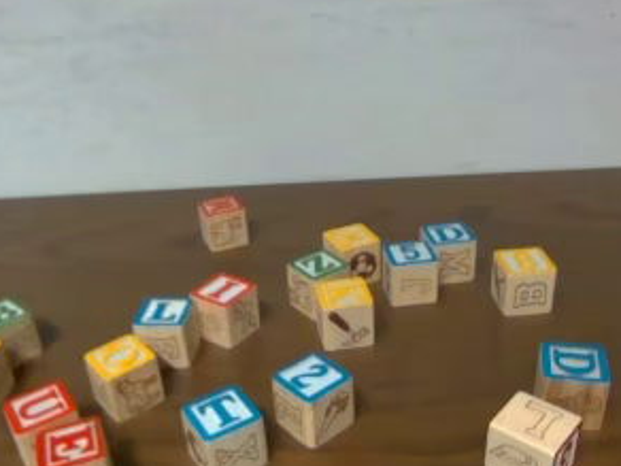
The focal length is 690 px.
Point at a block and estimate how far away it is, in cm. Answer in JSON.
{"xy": [532, 430], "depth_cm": 29.8}
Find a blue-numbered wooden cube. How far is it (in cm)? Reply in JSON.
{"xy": [575, 364], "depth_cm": 33.3}
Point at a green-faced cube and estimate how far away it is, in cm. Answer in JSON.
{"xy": [320, 269], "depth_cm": 42.9}
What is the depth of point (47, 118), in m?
0.605
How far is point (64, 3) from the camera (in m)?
0.555
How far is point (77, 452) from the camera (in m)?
0.308
